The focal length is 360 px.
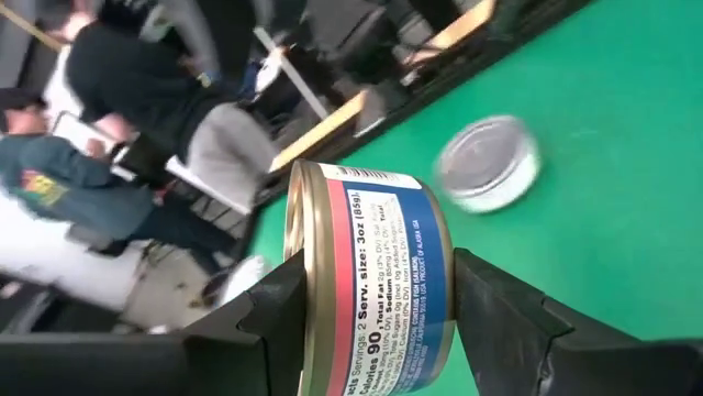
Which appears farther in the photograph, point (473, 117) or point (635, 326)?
point (473, 117)

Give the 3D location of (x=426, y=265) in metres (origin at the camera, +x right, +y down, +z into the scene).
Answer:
(0.020, 0.018, 0.098)

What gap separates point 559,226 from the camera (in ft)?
0.857

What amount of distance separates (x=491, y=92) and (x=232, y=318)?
1.350 ft

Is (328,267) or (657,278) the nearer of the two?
(328,267)

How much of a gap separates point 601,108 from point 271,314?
32.9 centimetres

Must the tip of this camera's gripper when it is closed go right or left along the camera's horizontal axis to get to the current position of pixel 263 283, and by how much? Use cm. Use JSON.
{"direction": "left", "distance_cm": 3.0}

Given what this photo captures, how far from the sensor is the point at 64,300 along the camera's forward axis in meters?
2.779

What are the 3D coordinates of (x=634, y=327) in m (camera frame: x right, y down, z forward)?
(0.158, 0.071, 0.198)

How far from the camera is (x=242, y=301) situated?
2.73 inches

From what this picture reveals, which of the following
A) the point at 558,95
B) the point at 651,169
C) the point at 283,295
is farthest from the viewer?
the point at 558,95

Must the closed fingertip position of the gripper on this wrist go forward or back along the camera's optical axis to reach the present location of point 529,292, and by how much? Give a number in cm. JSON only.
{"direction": "back", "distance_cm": 3.6}

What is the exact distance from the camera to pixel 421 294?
95 mm

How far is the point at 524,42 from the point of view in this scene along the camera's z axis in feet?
1.339

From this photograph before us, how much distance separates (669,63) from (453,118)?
20.1 centimetres

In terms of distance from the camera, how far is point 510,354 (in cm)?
7.0

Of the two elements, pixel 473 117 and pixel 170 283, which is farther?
pixel 170 283

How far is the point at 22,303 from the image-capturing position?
8.057ft

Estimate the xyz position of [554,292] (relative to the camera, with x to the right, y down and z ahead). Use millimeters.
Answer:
(135, 62, 238)

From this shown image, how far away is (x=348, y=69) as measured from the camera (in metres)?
0.434

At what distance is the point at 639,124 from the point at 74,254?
149.66 inches

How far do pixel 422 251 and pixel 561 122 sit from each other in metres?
0.281

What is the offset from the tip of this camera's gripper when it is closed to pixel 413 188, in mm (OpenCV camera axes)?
(9, -23, 9)

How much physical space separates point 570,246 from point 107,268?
3.826 m

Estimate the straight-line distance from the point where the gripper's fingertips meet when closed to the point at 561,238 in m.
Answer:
0.202

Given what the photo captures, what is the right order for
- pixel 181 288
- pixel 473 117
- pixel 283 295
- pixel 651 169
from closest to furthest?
pixel 283 295, pixel 651 169, pixel 473 117, pixel 181 288

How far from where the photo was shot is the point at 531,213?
0.930ft
